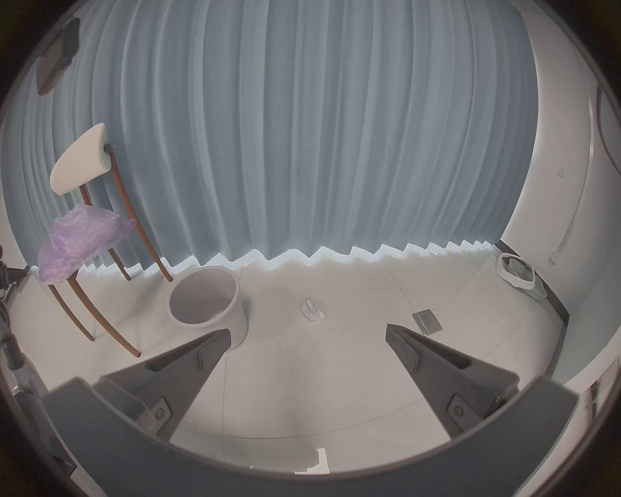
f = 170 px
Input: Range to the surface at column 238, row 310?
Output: 17.4 inches
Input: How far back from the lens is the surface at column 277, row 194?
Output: 26.8 inches
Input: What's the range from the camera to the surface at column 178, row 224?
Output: 27.7 inches
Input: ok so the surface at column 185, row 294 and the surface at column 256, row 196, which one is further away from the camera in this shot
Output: the surface at column 256, row 196
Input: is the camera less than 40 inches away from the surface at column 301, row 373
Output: yes
